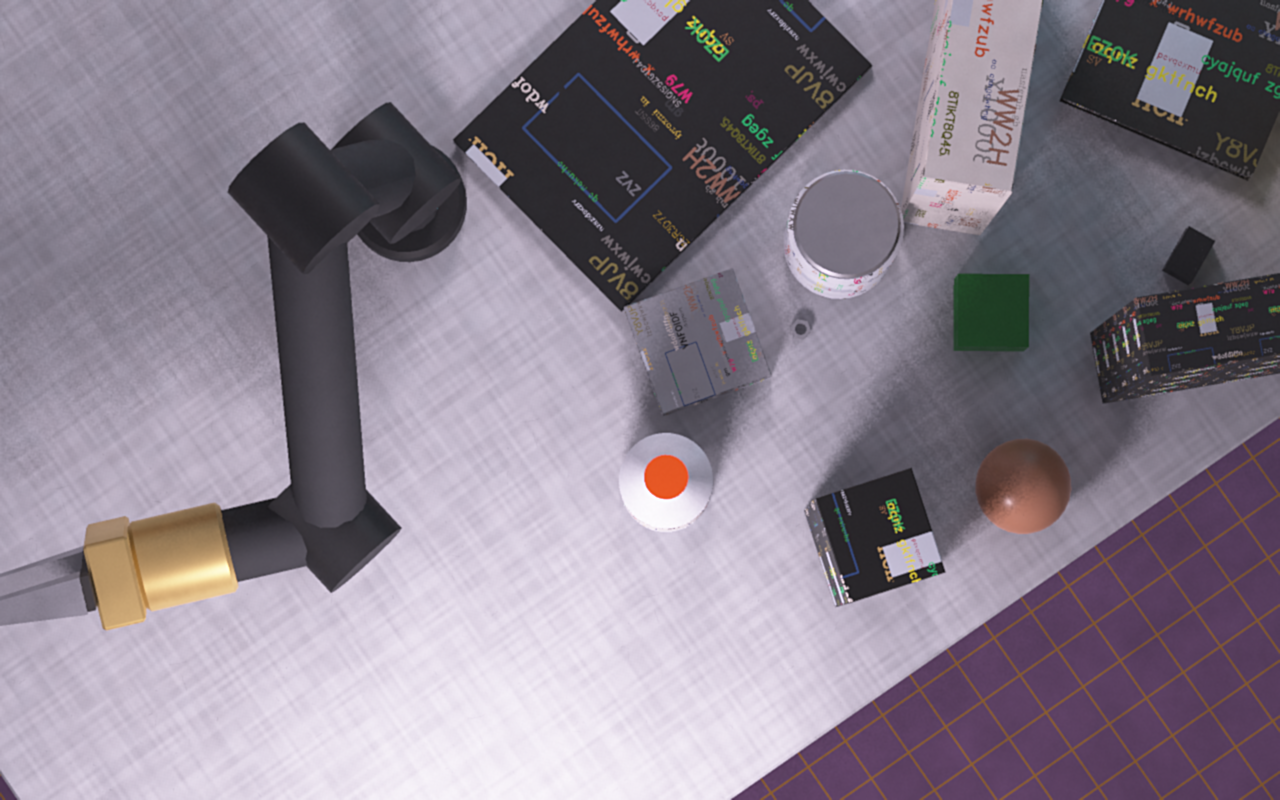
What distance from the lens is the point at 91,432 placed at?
2801mm

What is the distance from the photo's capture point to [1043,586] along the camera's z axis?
3.50 meters

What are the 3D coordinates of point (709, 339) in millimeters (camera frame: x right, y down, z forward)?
(49, -42, 2775)

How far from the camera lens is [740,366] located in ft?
9.10

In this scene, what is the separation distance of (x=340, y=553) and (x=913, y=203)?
456mm

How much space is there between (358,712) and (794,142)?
508mm

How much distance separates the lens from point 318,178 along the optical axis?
2.42 m

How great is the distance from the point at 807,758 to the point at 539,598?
29.85 inches

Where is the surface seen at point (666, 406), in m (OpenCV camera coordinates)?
(0.019, 0.005, 2.772)

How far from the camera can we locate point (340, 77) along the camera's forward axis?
281.6cm

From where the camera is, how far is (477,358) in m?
2.80

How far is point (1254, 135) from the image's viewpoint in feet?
9.16

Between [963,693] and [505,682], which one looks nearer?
[505,682]

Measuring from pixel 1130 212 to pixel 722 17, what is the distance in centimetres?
32.1

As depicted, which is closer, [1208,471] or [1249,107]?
[1249,107]

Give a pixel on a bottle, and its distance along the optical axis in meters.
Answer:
(666, 482), 2.649 meters

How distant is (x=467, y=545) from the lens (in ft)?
9.17

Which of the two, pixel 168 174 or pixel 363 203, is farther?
pixel 168 174

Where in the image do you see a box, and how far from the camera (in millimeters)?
(697, 342), 2775 millimeters
